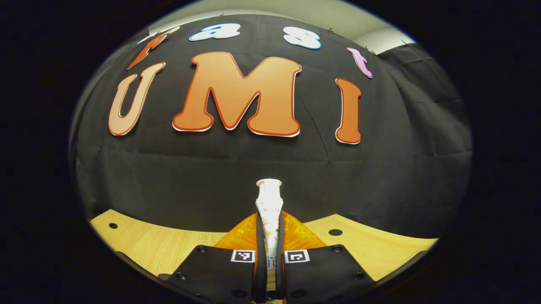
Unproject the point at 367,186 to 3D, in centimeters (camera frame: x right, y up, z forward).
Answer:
(49.7, -18.2, 54.9)

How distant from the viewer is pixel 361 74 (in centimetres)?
49.7

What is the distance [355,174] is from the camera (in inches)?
19.82

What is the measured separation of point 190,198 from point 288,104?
41.9 cm

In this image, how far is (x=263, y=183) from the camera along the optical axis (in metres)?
0.165

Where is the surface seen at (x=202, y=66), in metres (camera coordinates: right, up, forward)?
(-0.199, 0.296, 0.274)

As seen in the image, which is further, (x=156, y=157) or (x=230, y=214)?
(x=230, y=214)

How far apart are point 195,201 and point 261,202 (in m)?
0.288

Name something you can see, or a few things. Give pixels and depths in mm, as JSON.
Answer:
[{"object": "toothpaste", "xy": [269, 211], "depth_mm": 125}]

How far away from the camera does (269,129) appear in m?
0.361

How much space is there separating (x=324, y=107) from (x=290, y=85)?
0.483 feet

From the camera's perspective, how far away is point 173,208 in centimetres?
29.7

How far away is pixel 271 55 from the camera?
341 mm

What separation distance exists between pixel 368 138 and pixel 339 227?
0.469 m

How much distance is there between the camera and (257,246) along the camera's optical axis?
7.2cm

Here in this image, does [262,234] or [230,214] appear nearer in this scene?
[262,234]

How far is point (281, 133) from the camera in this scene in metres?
0.374

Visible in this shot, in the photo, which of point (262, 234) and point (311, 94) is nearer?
point (262, 234)
